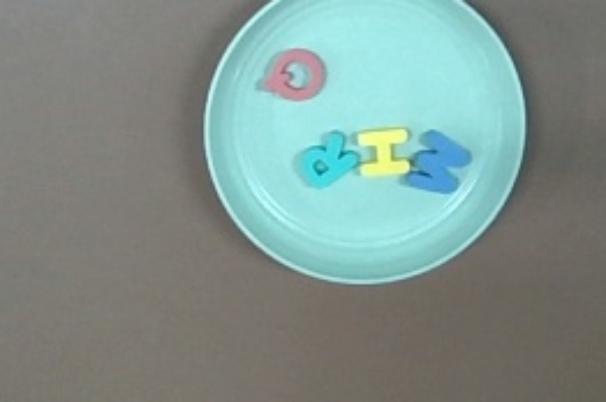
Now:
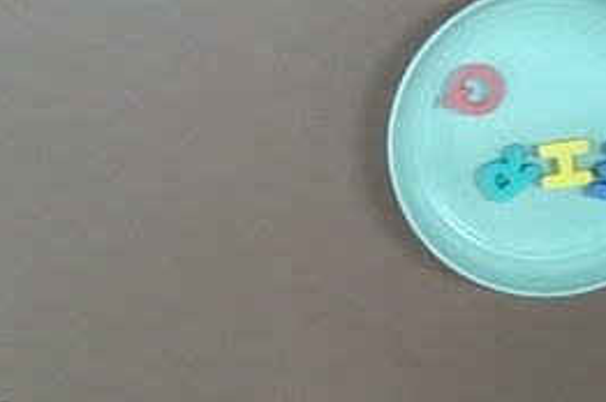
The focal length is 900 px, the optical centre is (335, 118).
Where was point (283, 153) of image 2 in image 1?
[100, 131]
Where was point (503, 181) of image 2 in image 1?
[321, 167]
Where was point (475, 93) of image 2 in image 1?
[296, 78]
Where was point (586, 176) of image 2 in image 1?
[403, 166]
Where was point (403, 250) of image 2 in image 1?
[221, 233]
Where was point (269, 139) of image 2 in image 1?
[86, 116]
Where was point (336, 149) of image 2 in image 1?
[155, 128]
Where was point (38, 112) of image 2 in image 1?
out of view
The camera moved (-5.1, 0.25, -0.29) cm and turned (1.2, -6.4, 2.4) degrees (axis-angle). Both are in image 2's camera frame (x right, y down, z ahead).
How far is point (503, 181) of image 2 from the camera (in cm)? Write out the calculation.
In image 1: (321, 167)
Lens distortion: small
Corrected for the turn = (321, 167) rotated by (-1.2, 6.4, -2.4) degrees = (424, 185)
Disparity in x = 424 − 503 = -79 px
Pixels from centre = 424 − 335 = 89 px
Depth = (focal length × move right − pixels from centre × move ahead) ÷ disparity = (900 × (-5.1) − 89 × (-0.29)) ÷ (-79) = (-4590 − (-25.81)) ÷ (-79) = -4564.19 ÷ (-79) = 57.8 cm
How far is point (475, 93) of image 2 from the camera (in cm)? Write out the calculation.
In image 1: (296, 78)
Lens distortion: small
Corrected for the turn = (296, 78) rotated by (-1.2, 6.4, -2.4) degrees = (395, 96)
Disparity in x = 395 − 475 = -80 px
Pixels from centre = 395 − 335 = 60 px
Depth = (focal length × move right − pixels from centre × move ahead) ÷ disparity = (900 × (-5.1) − 60 × (-0.29)) ÷ (-80) = (-4590 − (-17.4)) ÷ (-80) = -4572.6 ÷ (-80) = 57.2 cm
